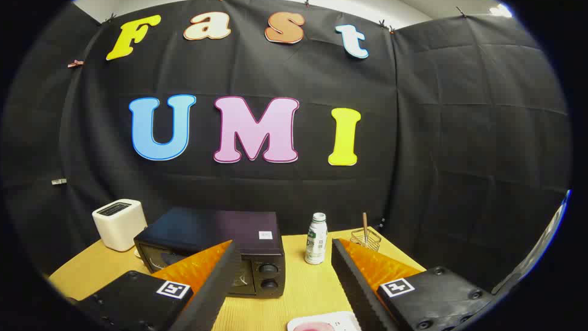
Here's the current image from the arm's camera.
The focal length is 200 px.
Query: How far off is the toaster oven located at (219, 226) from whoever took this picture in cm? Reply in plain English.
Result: 44.2cm from the camera.
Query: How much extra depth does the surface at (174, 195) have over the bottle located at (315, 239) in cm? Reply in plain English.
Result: About 20.6cm further away.
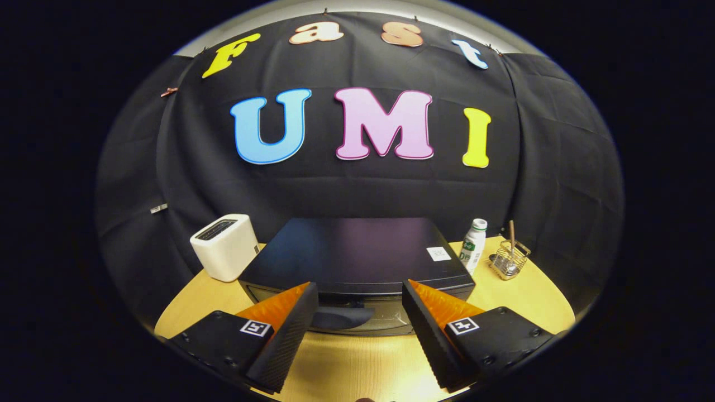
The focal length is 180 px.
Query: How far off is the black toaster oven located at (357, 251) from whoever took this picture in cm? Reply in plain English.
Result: 27.8cm from the camera.
